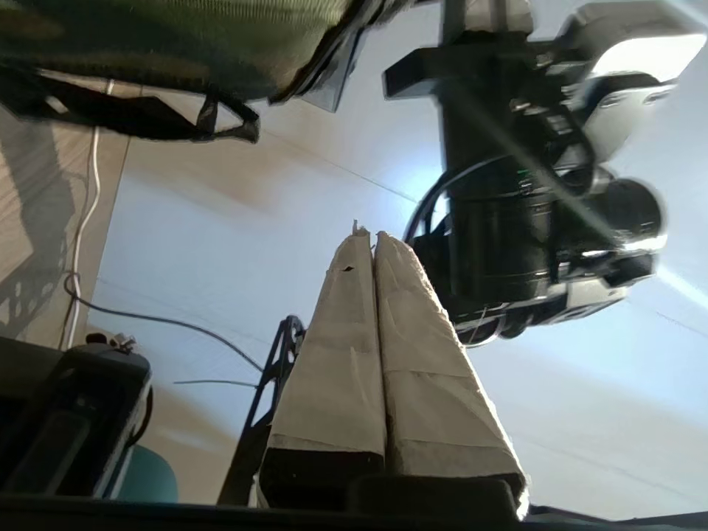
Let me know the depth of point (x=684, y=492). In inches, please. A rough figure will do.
51
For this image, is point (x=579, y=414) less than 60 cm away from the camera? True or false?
false
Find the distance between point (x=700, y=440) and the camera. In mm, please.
1229
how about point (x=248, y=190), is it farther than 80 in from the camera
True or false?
false
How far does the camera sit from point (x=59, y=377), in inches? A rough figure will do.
16
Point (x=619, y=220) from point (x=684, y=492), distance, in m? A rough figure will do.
1.39
